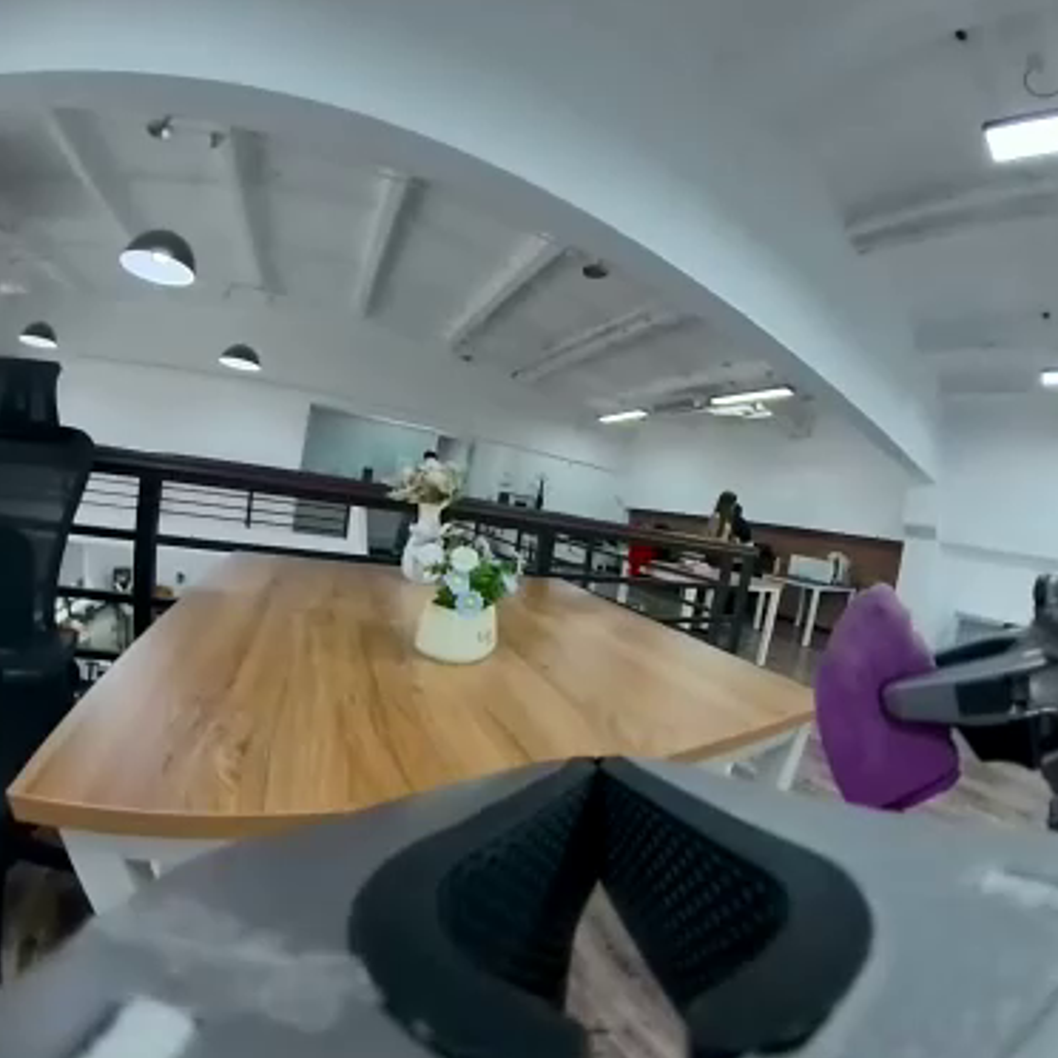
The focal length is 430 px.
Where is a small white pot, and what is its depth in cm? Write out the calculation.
Location: (453, 638)
Edge pixels: (416, 632), (496, 632)
Size in the image = 496 - 416 = 80 px
True size ≈ 11.5 cm
Distance = focal length × true size / size in the image = 430 × 11.5 / 80 = 61.8 cm
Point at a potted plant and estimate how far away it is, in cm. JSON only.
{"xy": [467, 575], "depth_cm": 56.1}
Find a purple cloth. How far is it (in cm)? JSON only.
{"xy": [891, 763], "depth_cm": 21.7}
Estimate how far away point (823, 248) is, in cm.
238.5
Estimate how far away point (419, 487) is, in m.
0.990
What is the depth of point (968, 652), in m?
0.227
